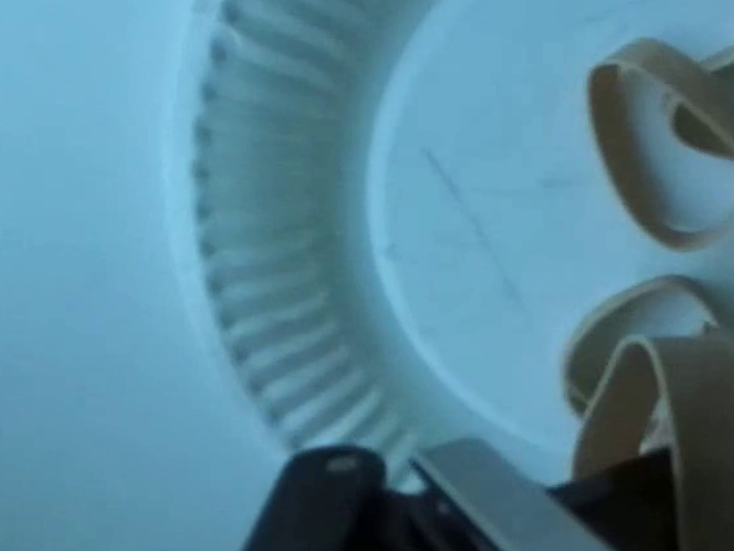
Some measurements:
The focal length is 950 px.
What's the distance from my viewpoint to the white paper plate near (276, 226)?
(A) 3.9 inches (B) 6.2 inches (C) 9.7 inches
(C)
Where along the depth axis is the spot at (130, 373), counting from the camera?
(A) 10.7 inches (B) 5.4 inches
(A)
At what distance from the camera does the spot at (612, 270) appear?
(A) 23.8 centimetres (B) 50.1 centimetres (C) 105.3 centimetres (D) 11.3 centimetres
(A)
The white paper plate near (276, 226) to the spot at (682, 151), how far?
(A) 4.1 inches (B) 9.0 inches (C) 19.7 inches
(A)
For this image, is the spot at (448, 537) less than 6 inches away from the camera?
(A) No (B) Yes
(B)
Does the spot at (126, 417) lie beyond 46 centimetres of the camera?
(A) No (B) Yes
(A)
